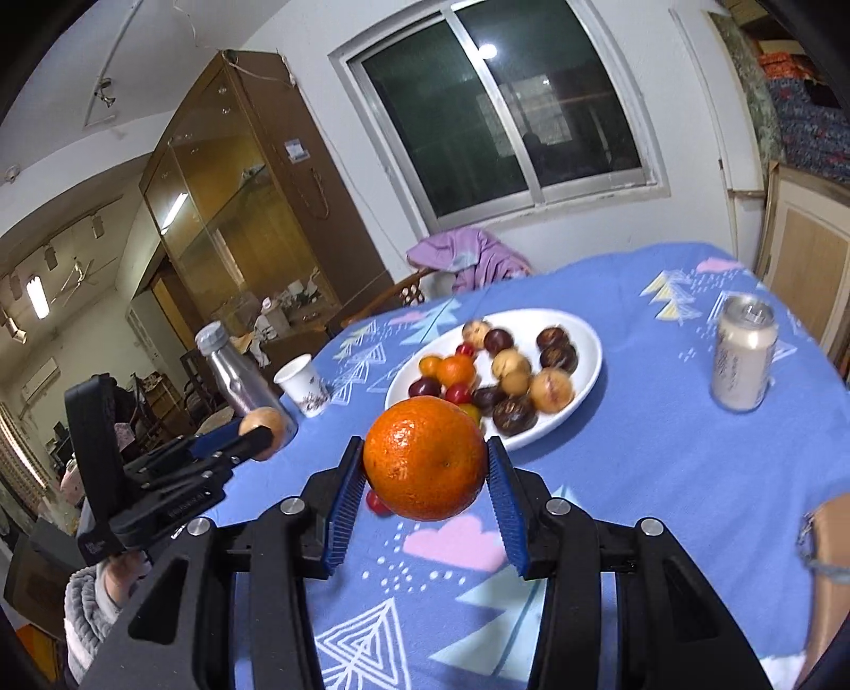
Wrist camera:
Input: Judging by the image, how wide do you think the orange at x=423, y=451 is? Tell me briefly.
Output: 1.8 inches wide.
Input: I want the one farther from the camera, the white plate or the orange at x=423, y=451. Tell me briefly.
Output: The white plate.
